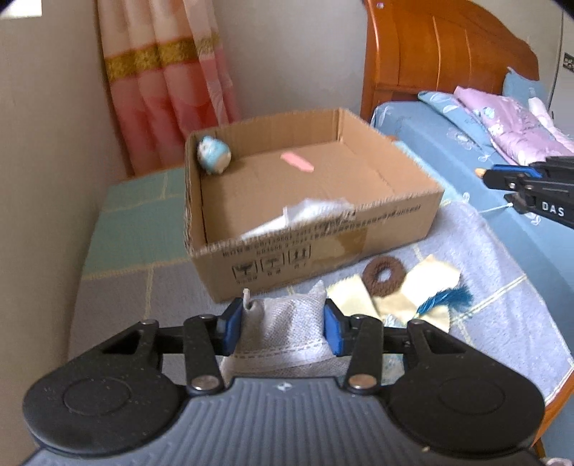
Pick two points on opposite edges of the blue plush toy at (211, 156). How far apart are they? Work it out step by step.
Physical size ~ 5.1 cm
Edges: (205, 172), (219, 139)
Size in pixels = sqrt((219 - 205)**2 + (172 - 139)**2) = 36 px
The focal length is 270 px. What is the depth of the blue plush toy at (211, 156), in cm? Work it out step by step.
Distance from the camera = focal length * physical size / size in pixels = 270 * 5.1 / 36 = 38.2 cm
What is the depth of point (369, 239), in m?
0.250
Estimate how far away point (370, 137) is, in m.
0.349
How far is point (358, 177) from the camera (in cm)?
35.7
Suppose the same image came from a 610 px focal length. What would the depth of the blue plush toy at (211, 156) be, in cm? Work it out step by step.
Distance from the camera = focal length * physical size / size in pixels = 610 * 5.1 / 36 = 86.4 cm
